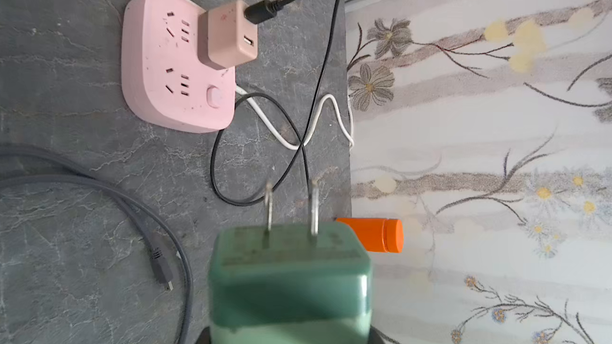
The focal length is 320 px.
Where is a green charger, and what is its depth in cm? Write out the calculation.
Pixel: (288, 276)
Opposite edges: (211, 323), (370, 319)
Size in pixels = √((370 − 211)² + (323 − 319)²) = 159 px
Real size ≈ 3.7 cm
Depth = focal length × real size ÷ size in pixels = 320 × 3.7 ÷ 159 = 7.4 cm
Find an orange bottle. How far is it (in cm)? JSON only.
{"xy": [380, 232], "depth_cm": 52.4}
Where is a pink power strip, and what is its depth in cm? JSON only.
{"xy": [178, 92], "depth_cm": 24.7}
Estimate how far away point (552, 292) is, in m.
0.553
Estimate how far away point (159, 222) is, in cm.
25.6
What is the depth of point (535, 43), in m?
0.582
